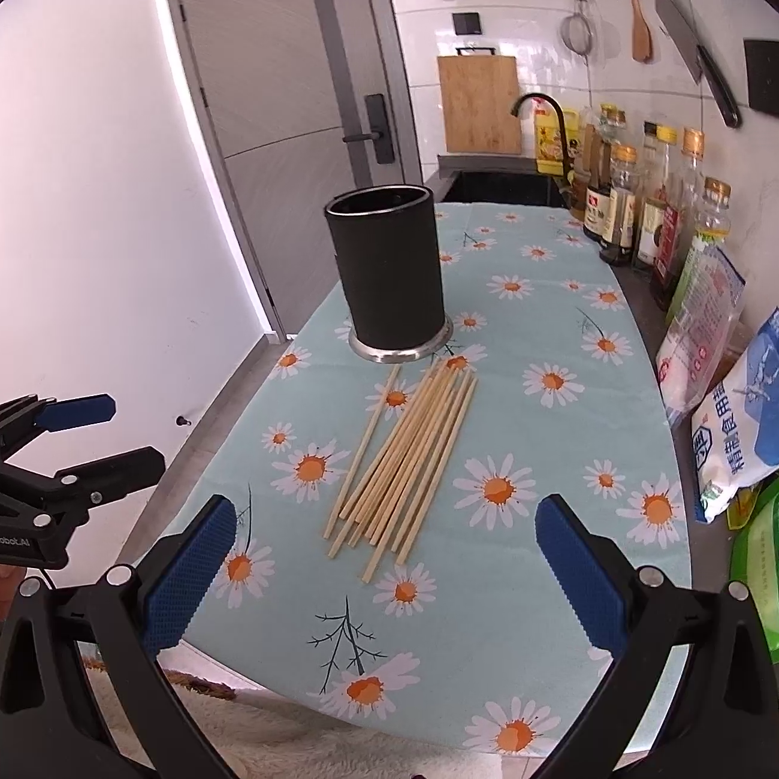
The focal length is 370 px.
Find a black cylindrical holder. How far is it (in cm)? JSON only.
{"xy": [382, 228], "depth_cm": 29.3}
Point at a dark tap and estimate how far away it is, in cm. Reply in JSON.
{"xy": [512, 112], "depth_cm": 73.8}
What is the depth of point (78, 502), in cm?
9.9
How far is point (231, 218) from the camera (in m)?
1.49
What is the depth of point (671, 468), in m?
0.24
